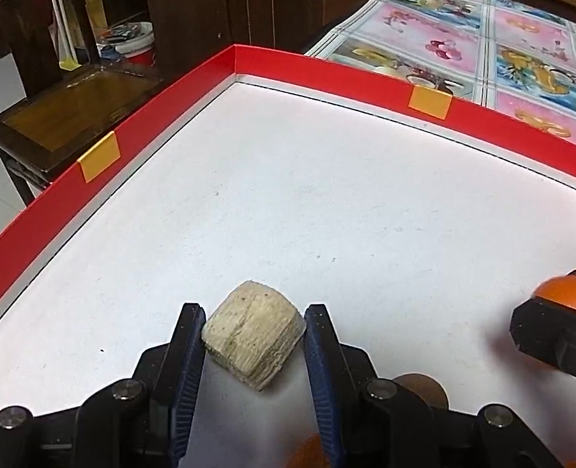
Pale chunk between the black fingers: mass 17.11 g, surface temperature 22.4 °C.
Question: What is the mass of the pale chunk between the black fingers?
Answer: The pale chunk has a mass of 17.11 g.

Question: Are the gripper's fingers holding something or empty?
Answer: Holding something

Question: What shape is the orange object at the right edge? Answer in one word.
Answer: Round

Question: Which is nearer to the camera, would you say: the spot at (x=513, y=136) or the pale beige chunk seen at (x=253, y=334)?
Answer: The pale beige chunk seen at (x=253, y=334).

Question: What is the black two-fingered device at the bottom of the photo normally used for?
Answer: Gripping and picking up objects

